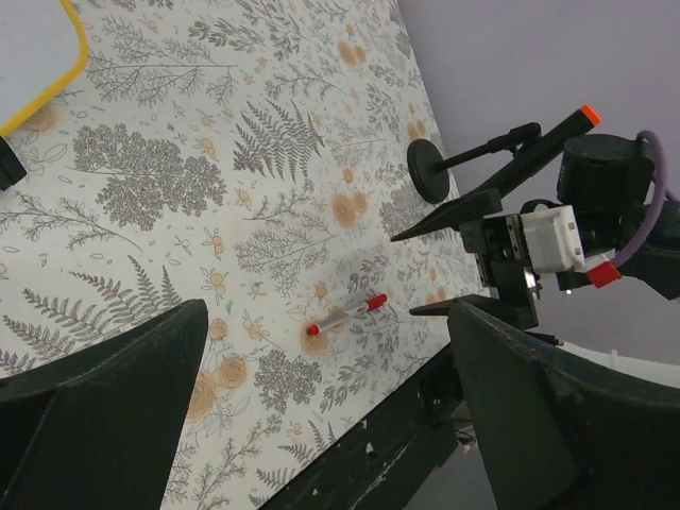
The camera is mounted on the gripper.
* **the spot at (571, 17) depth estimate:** 68.7 cm.
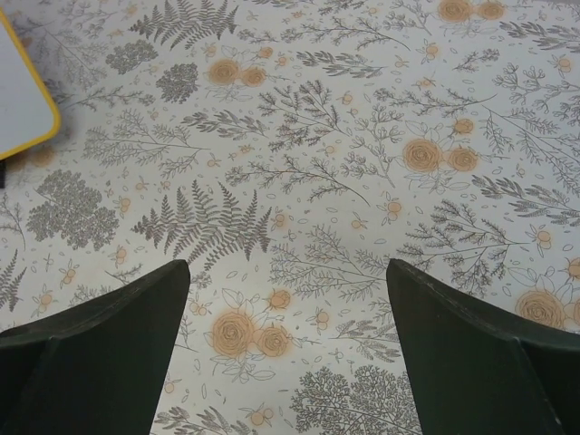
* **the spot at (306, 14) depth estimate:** 45.6 cm.
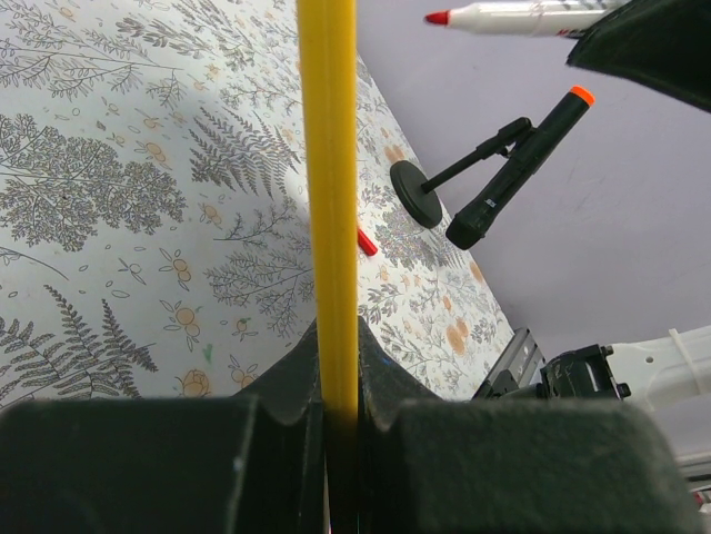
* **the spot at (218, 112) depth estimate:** 39.7 cm.
